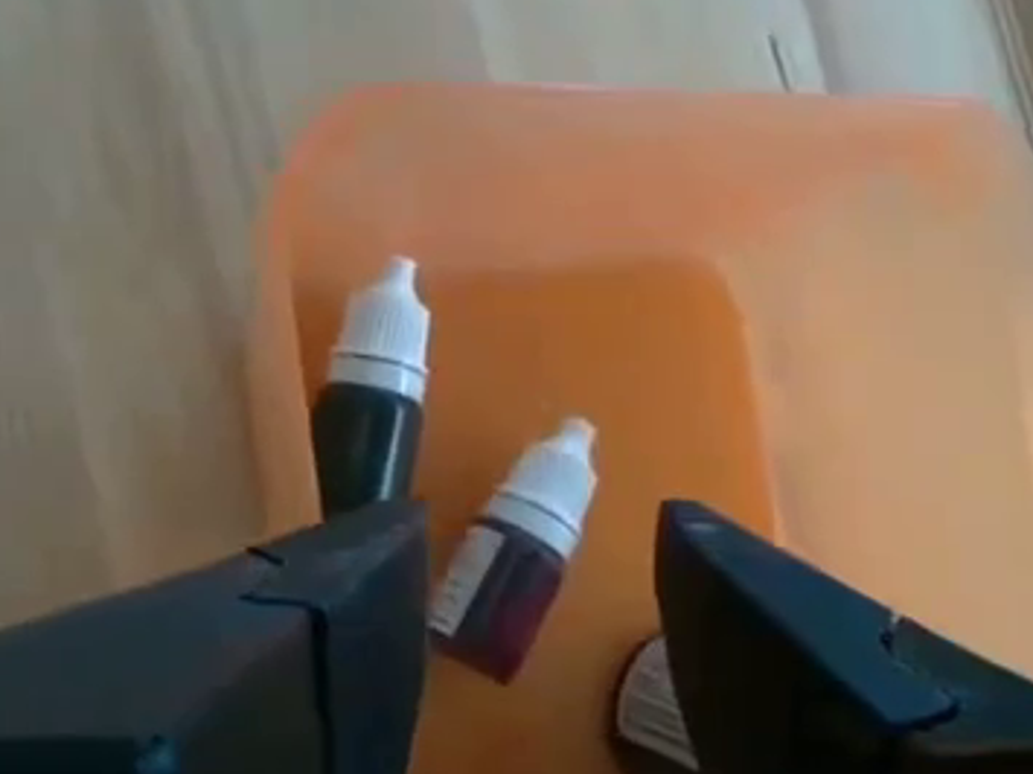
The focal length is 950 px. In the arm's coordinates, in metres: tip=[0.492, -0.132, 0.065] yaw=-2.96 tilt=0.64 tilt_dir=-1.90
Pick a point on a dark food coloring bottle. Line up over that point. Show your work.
Dark food coloring bottle: at (496, 592)
Spot straight below the gripper: (400, 546)
Error right in the picture ≈ 0.010 m
Error up in the picture ≈ -0.007 m
Picture right, in the arm's axes = (cos(yaw), sin(yaw)) = (cos(-2.96), sin(-2.96)) = (-0.984, -0.181)
Picture up, in the arm's axes = (-sin(yaw), cos(yaw)) = (0.181, -0.984)
Move = error right × picture right + error up × picture up = 0.010 × (-0.984, -0.181) + (-0.007) × (0.181, -0.984) = (-0.011, 0.005) m
Goal = tip + move = (0.492, -0.132) + (-0.011, 0.005) = (0.481, -0.127) m
Distance to move = √((-0.011)² + 0.005²) = 0.012 m
Lined up to begin with (within 0.02 m)? 0.012 < 0.02, so yes
